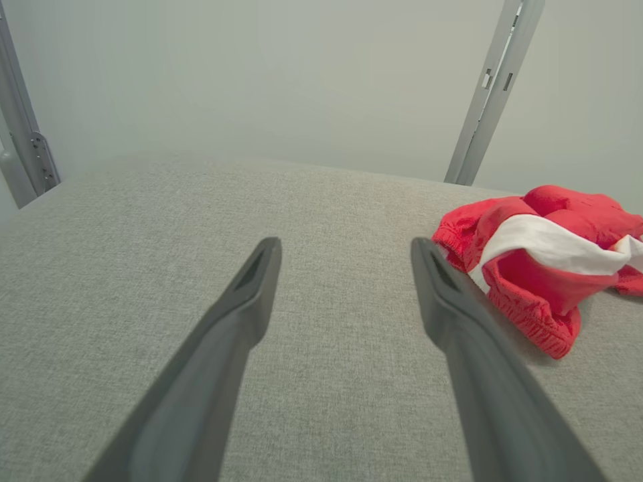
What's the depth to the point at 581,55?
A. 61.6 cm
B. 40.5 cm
A
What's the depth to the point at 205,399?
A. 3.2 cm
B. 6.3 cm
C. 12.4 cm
B
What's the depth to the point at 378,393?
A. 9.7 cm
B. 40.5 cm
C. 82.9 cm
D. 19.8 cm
D
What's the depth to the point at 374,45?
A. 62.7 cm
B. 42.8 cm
A
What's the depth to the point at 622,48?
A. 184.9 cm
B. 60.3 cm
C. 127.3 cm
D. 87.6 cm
B
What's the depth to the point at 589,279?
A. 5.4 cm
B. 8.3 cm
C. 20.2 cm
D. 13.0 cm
C
